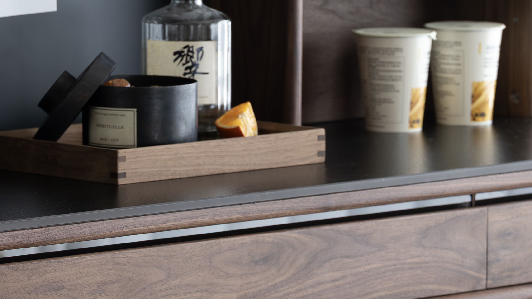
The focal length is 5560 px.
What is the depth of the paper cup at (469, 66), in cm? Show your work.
Edges: (466, 20), (466, 125)
Actual size ≈ 12.0 cm
Size in the image = 125 - 20 = 105 px
Depth = focal length × actual size / size in the image = 5560 × 12.0 / 105 = 635.4 cm
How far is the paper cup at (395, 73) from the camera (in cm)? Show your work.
Edges: (394, 27), (394, 132)
Actual size ≈ 11.9 cm
Size in the image = 132 - 27 = 105 px
Depth = focal length × actual size / size in the image = 5560 × 11.9 / 105 = 630.1 cm
